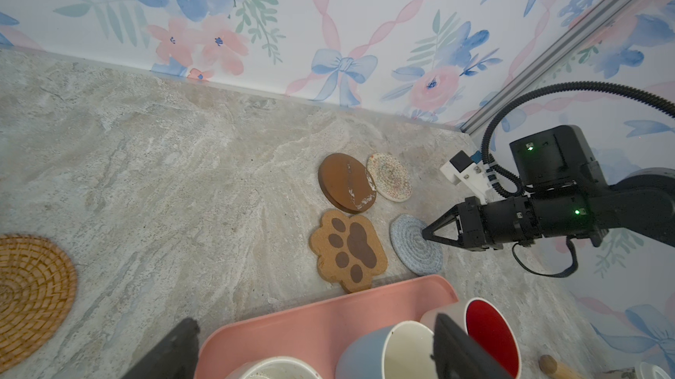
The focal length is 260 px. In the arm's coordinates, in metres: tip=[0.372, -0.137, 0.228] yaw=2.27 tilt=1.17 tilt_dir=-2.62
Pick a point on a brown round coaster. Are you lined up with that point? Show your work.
Brown round coaster: at (346, 183)
Where the gripper would land if lowered straight down: (225, 369)
Offset right in the picture: about 0.144 m
Offset up in the picture: about 0.241 m
Picture right, in the arm's axes = (cos(yaw), sin(yaw)) = (cos(2.27), sin(2.27)) = (-0.644, 0.765)
Picture up, in the arm's axes = (-sin(yaw), cos(yaw)) = (-0.765, -0.644)
Move = offset right * picture right + offset up * picture up = 0.144 * (-0.644, 0.765) + 0.241 * (-0.765, -0.644) = (-0.277, -0.045) m
Target = tip + move = (0.372, -0.137) + (-0.277, -0.045) = (0.095, -0.182) m
Distance to move = sqrt((-0.277)^2 + (-0.045)^2) = 0.281 m
Lined up (within 0.02 m)? 0.281 >= 0.02, so no
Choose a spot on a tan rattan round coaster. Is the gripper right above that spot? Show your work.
Tan rattan round coaster: at (11, 278)
Where the gripper would land if lowered straight down: (225, 369)
Offset right in the picture: about -0.189 m
Offset up in the picture: about 0.055 m
Picture right, in the arm's axes = (cos(yaw), sin(yaw)) = (cos(2.27), sin(2.27)) = (-0.644, 0.765)
Picture up, in the arm's axes = (-sin(yaw), cos(yaw)) = (-0.765, -0.644)
Move = offset right * picture right + offset up * picture up = -0.189 * (-0.644, 0.765) + 0.055 * (-0.765, -0.644) = (0.080, -0.180) m
Target = tip + move = (0.372, -0.137) + (0.080, -0.180) = (0.452, -0.317) m
Distance to move = sqrt(0.080^2 + (-0.180)^2) = 0.197 m
Lined up (within 0.02 m)? 0.197 >= 0.02, so no
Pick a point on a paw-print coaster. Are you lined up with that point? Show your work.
Paw-print coaster: at (346, 246)
Where the gripper would land if lowered straight down: (225, 369)
Offset right in the picture: about 0.139 m
Offset up in the picture: about 0.139 m
Picture right, in the arm's axes = (cos(yaw), sin(yaw)) = (cos(2.27), sin(2.27)) = (-0.644, 0.765)
Picture up, in the arm's axes = (-sin(yaw), cos(yaw)) = (-0.765, -0.644)
Move = offset right * picture right + offset up * picture up = 0.139 * (-0.644, 0.765) + 0.139 * (-0.765, -0.644) = (-0.196, 0.017) m
Target = tip + move = (0.372, -0.137) + (-0.196, 0.017) = (0.176, -0.120) m
Distance to move = sqrt((-0.196)^2 + 0.017^2) = 0.197 m
Lined up (within 0.02 m)? 0.197 >= 0.02, so no
